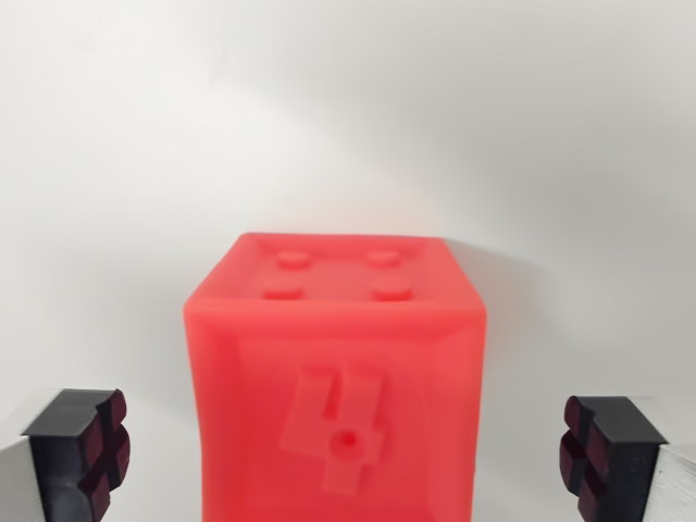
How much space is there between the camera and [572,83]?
13.6cm

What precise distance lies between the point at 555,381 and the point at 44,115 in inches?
6.05

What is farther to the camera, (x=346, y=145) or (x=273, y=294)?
(x=346, y=145)

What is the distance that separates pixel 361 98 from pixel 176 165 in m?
0.050

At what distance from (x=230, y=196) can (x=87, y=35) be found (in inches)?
1.96

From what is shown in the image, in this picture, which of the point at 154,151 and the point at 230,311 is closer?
the point at 230,311

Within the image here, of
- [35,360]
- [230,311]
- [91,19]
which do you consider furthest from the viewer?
[35,360]

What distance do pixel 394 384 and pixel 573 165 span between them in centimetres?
7.7

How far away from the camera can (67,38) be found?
133 mm

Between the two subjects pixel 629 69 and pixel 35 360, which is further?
pixel 35 360

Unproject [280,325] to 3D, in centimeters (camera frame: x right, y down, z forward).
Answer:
(-1.4, 1.1, 9.8)

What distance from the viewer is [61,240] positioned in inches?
5.80

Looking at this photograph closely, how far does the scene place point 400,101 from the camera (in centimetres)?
13.7

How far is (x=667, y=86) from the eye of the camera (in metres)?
0.136

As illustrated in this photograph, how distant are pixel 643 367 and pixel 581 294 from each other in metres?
0.030

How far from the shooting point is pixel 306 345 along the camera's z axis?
0.330ft

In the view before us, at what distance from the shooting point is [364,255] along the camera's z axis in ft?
0.433

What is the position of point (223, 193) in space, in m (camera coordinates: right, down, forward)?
(-0.035, -0.018, 0.143)

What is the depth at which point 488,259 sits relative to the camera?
0.488 ft

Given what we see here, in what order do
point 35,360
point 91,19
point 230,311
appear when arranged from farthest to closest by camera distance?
point 35,360 > point 91,19 > point 230,311

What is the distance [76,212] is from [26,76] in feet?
0.114

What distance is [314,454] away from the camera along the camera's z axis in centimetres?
10.7

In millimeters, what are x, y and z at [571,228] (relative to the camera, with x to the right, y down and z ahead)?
(57, -9, 146)
